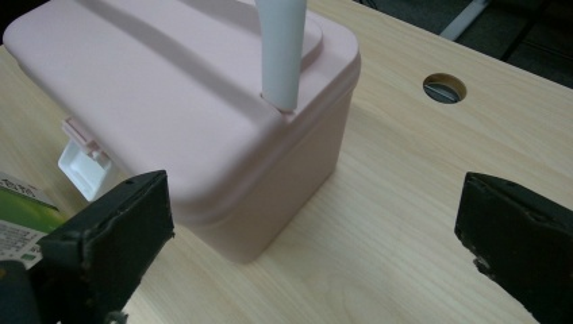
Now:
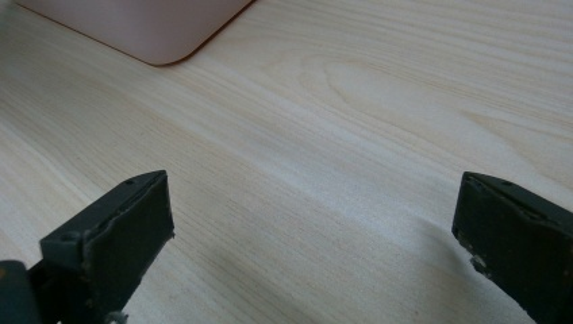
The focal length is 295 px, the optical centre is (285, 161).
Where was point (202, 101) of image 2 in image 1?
[264, 301]
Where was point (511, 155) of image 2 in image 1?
out of view
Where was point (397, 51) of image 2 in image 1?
[390, 285]
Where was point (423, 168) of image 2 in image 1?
out of view
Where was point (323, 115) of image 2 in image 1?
out of view
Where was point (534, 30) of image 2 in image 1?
[476, 286]
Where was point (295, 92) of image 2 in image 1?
[322, 307]
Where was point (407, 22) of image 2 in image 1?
[400, 256]
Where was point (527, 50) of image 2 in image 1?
[468, 305]
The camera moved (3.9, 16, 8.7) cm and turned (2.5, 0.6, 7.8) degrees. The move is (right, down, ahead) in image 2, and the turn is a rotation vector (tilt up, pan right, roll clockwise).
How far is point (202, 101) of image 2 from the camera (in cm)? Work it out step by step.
Match in image 1: (264, 301)
Lens distortion: small
Corrected for the turn = (264, 301) rotated by (-2.5, -0.6, -7.8) degrees = (281, 319)
Shift in y = 319 − 101 = 218 px
Pixels from centre = 319 − 161 = 158 px
Depth = (focal length × move down − pixels from centre × move ahead) / shift = (295 × 16 − 158 × 8.7) / 218 = (4720 − 1374.6) / 218 = 3345.4 / 218 = 15.3 cm
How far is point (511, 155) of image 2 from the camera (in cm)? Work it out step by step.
Match in image 1: out of view, so can't triangulate
Estimated depth ≈ 11.6 cm
